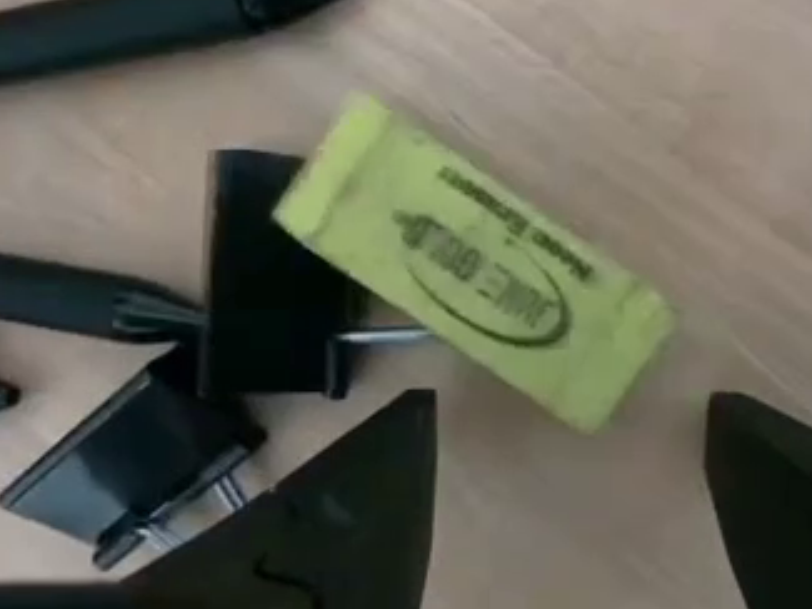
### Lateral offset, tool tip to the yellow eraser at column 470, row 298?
0.5 in to the left

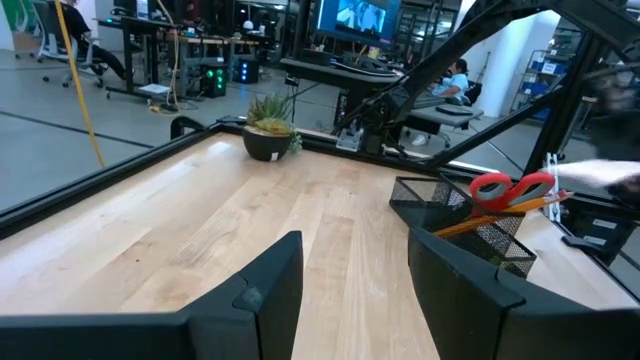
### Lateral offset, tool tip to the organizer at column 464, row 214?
6.7 in to the right

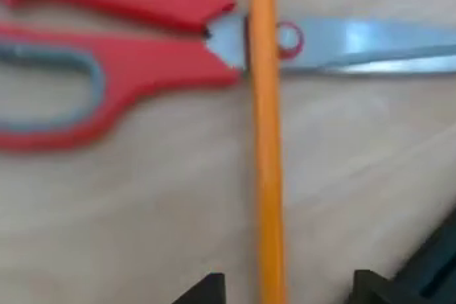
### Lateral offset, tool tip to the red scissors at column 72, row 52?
2.3 in to the left

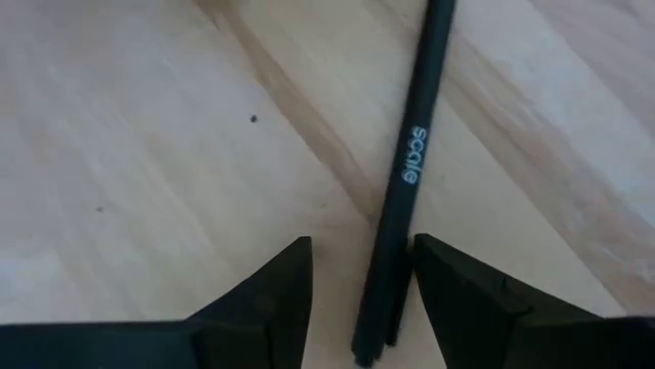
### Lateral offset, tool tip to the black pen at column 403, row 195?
0.5 in to the right

